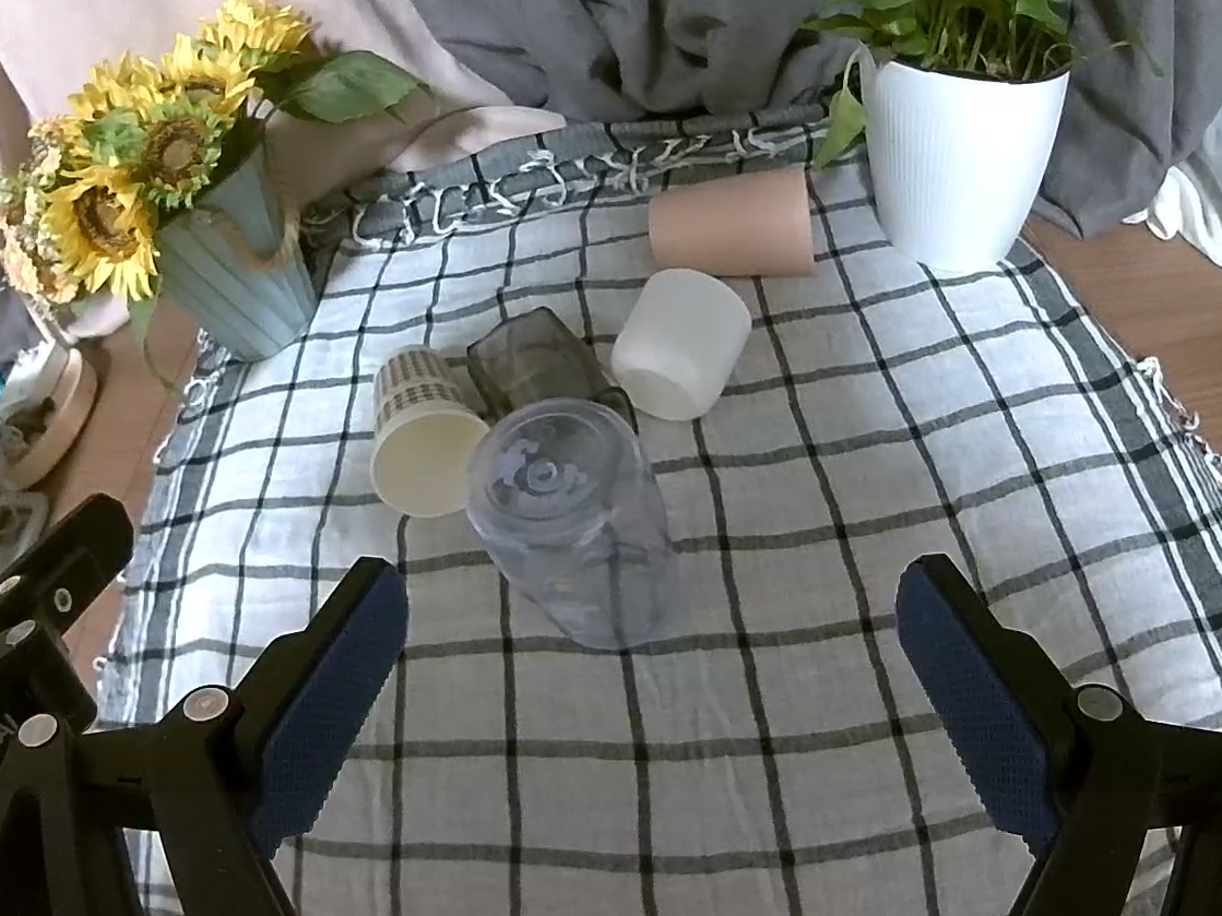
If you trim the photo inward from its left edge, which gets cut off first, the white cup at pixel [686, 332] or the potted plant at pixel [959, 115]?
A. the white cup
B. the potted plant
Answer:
A
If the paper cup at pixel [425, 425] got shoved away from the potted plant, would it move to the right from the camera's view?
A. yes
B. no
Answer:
B
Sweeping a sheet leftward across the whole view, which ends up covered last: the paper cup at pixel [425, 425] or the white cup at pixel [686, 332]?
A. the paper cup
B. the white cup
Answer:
A
